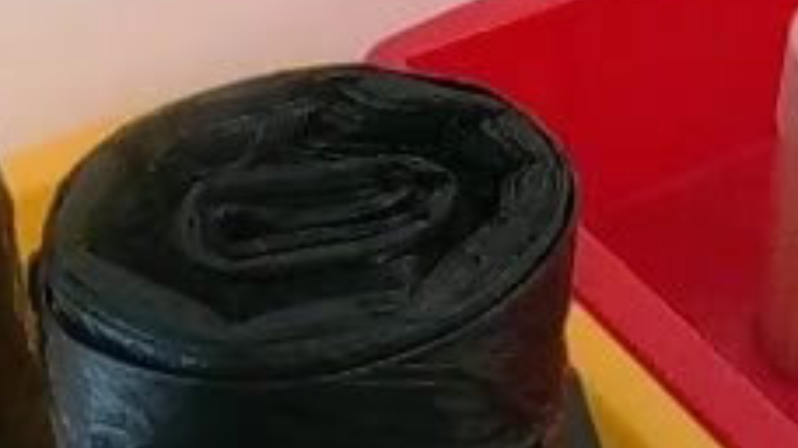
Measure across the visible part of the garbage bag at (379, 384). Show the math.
Actual span: about 5.2 cm
Endpoints: (55, 400), (569, 375)
Span in pixels = sqrt((569 - 55)^2 + (400 - 375)^2) = 515 px
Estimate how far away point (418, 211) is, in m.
0.14
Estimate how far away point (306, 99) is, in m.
0.15
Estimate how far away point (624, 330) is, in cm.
23.1
